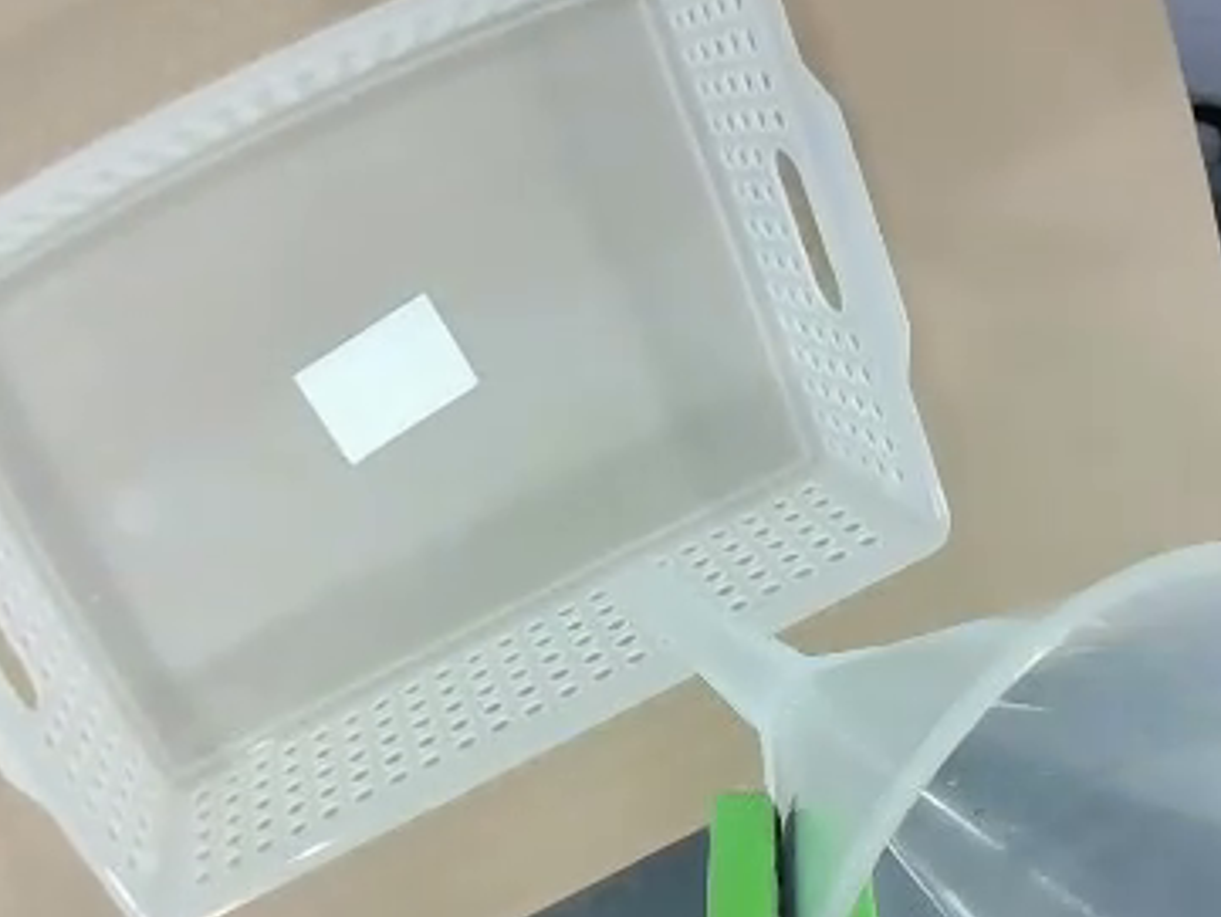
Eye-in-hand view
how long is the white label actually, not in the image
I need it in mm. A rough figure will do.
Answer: 51 mm
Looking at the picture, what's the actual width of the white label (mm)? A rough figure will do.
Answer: 35 mm
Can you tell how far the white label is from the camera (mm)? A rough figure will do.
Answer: 392 mm
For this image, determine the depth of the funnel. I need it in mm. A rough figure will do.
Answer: 179 mm
